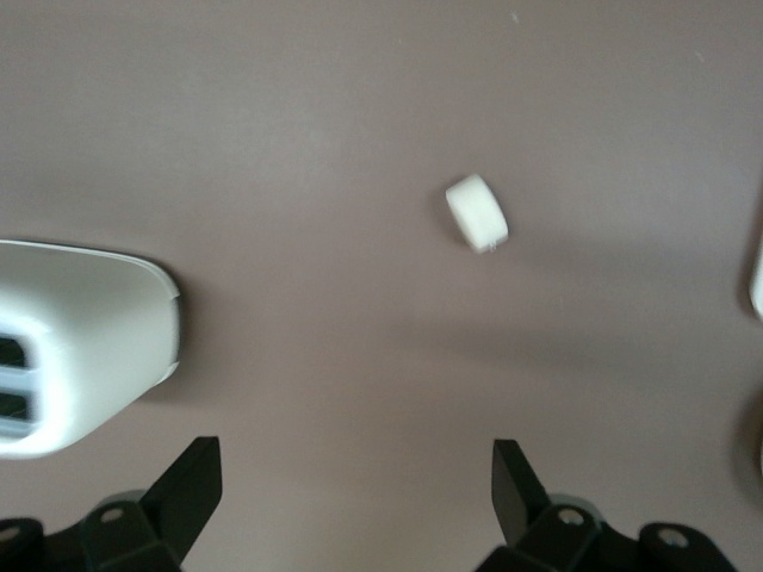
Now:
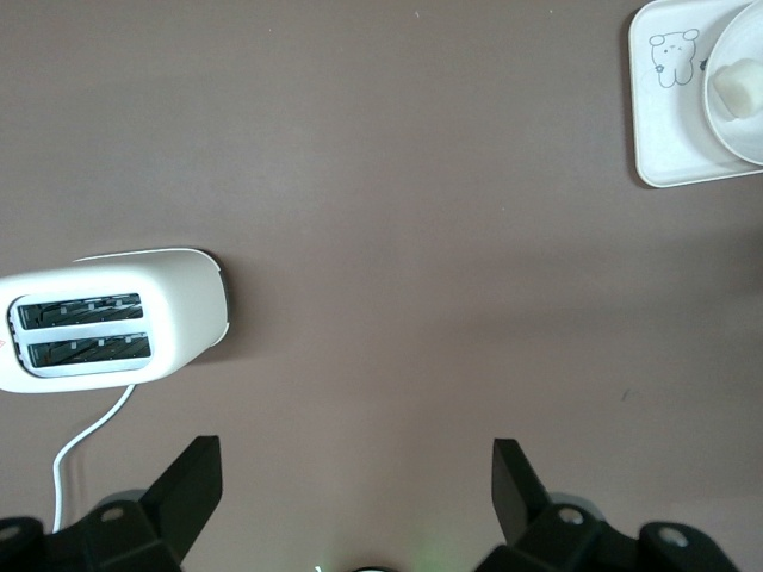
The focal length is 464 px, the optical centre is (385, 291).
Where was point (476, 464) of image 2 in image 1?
out of view
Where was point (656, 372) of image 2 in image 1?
hidden
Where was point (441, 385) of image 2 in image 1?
[426, 492]
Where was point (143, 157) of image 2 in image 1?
[104, 123]
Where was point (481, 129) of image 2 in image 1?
[559, 190]
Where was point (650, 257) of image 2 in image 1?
[730, 402]
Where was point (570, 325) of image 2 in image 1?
[605, 459]
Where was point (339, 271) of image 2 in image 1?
[330, 327]
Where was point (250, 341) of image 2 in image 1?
[200, 386]
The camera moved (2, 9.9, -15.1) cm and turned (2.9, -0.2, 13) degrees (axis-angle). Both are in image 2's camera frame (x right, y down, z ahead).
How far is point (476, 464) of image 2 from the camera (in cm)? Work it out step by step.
In image 1: out of view, so can't triangulate
Depth ≈ 66.6 cm
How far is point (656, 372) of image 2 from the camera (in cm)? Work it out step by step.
In image 1: hidden, so can't triangulate
Depth ≈ 64.2 cm
